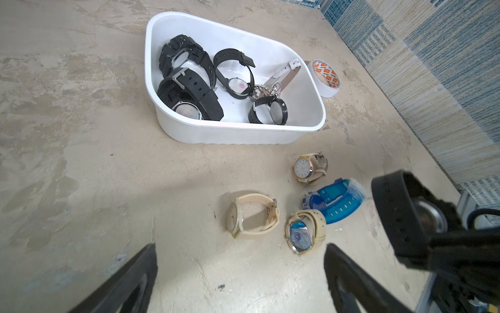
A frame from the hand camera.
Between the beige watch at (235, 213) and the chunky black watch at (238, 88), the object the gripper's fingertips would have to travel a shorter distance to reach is the beige watch.
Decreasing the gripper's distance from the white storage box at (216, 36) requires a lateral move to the left.
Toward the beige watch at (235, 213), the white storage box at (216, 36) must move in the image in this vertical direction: down.
